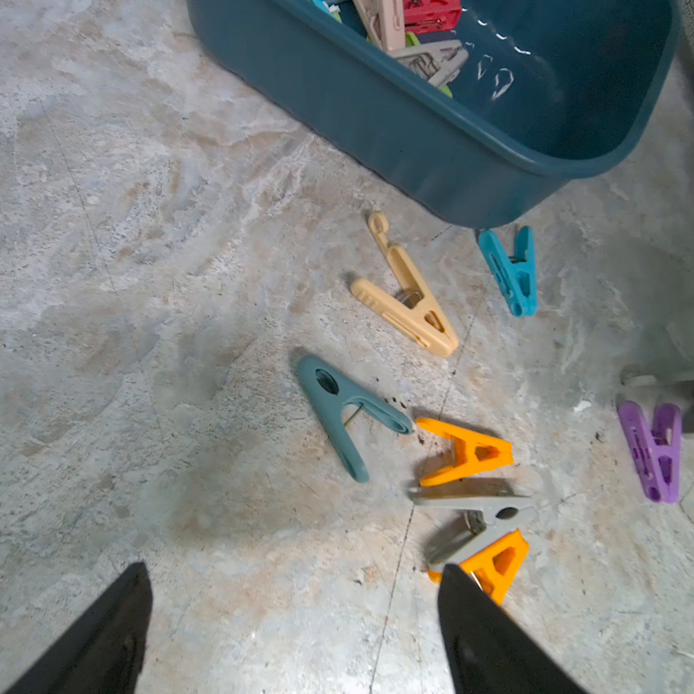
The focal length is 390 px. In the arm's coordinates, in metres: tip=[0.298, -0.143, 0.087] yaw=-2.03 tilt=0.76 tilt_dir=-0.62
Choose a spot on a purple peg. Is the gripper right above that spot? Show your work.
Purple peg: pixel (654, 444)
Where the gripper would land: (268, 528)
Offset right in the image ≈ 0.203 m
Offset up in the image ≈ 0.034 m
Image right, in the arm's axes = (cos(yaw), sin(yaw)) = (cos(-2.03), sin(-2.03)) = (-0.443, -0.896)
Image up, in the arm's axes = (-sin(yaw), cos(yaw)) = (0.896, -0.443)
Move = offset right · image right + offset up · image up = 0.203 · (-0.443, -0.896) + 0.034 · (0.896, -0.443) = (-0.059, -0.197) m
Target = tip + move = (0.298, -0.143) + (-0.059, -0.197) = (0.239, -0.340) m
Length of the move = √((-0.059)² + (-0.197)²) = 0.206 m
Lined up (within 0.02 m)? 0.206 ≥ 0.02, so no
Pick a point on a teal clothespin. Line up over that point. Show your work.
Teal clothespin: pixel (516, 270)
Where the gripper would land: (268, 528)
Offset right in the image ≈ 0.132 m
Offset up in the image ≈ 0.119 m
Image right, in the arm's axes = (cos(yaw), sin(yaw)) = (cos(-2.03), sin(-2.03)) = (-0.443, -0.896)
Image up, in the arm's axes = (-sin(yaw), cos(yaw)) = (0.896, -0.443)
Move = offset right · image right + offset up · image up = 0.132 · (-0.443, -0.896) + 0.119 · (0.896, -0.443) = (0.048, -0.171) m
Target = tip + move = (0.298, -0.143) + (0.048, -0.171) = (0.346, -0.314) m
Length of the move = √(0.048² + (-0.171)²) = 0.178 m
Lined up already (within 0.02 m)? 0.178 ≥ 0.02, so no
